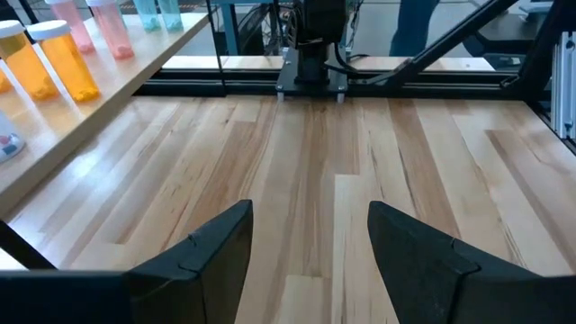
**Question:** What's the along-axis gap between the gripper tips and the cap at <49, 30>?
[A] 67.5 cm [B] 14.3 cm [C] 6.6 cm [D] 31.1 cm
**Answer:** B

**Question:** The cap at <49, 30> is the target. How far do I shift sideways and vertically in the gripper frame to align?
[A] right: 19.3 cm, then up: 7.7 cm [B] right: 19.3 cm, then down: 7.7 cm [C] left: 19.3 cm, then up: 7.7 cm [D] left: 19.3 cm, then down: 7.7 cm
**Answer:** C

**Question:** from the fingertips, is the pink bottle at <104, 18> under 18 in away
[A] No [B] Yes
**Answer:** B

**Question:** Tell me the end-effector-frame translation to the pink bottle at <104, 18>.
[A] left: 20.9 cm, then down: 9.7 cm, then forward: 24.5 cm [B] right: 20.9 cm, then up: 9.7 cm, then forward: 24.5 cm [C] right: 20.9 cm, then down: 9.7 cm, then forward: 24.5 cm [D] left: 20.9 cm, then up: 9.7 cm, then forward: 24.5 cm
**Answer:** D

